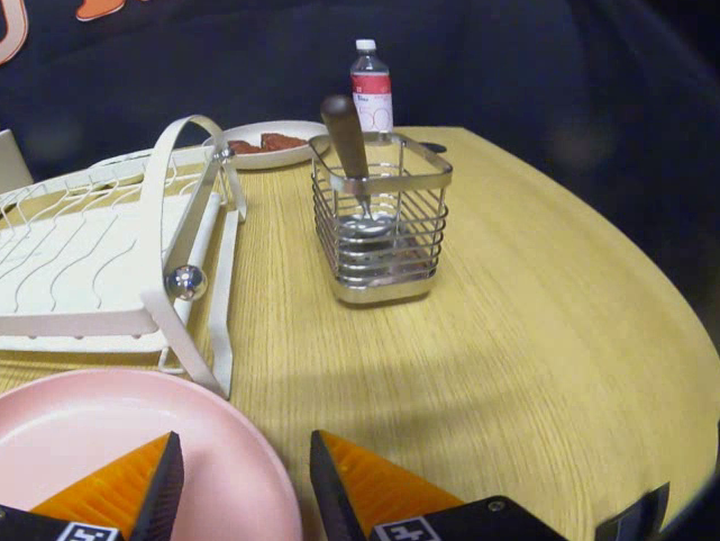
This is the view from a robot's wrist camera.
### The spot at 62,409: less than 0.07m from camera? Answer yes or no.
no

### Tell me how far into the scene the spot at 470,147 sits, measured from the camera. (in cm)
approximately 54.8cm

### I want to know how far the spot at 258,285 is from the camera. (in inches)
approximately 10.4in

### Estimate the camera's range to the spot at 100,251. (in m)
approximately 0.286m

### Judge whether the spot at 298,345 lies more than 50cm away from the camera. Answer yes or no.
no

